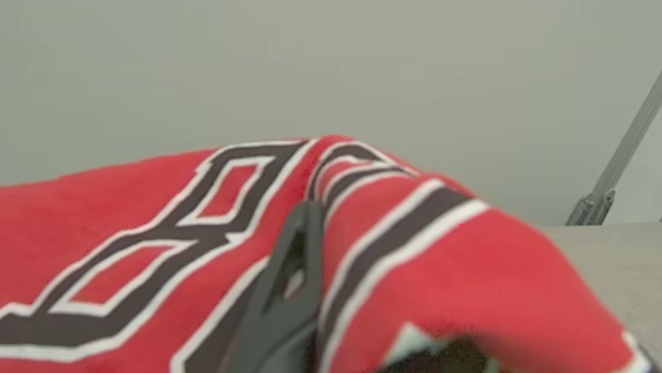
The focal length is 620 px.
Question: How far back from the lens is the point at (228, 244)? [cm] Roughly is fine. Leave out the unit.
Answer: 11

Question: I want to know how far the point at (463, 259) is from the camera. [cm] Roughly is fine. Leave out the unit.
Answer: 8

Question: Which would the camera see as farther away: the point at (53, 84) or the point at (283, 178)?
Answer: point at (53, 84)

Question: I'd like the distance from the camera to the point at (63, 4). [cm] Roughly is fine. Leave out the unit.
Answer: 48

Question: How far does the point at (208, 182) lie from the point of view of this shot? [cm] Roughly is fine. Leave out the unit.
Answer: 13

